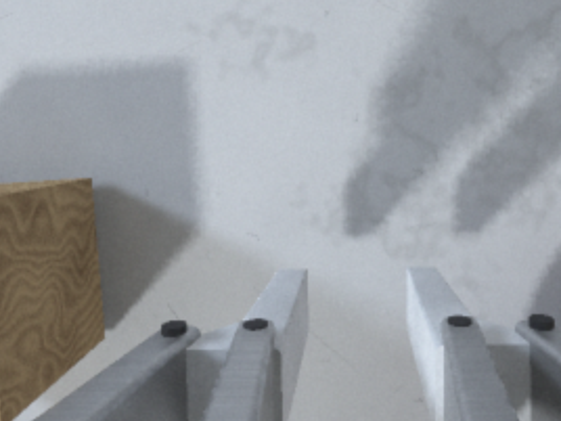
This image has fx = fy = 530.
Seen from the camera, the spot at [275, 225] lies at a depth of 181 millimeters.
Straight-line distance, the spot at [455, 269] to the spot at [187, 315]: 92 millimeters.
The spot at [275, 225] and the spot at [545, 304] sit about 96 millimeters from each other.
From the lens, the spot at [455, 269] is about 176 millimeters away.
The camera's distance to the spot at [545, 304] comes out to 174 millimeters.
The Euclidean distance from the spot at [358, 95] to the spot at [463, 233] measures 59 millimeters.
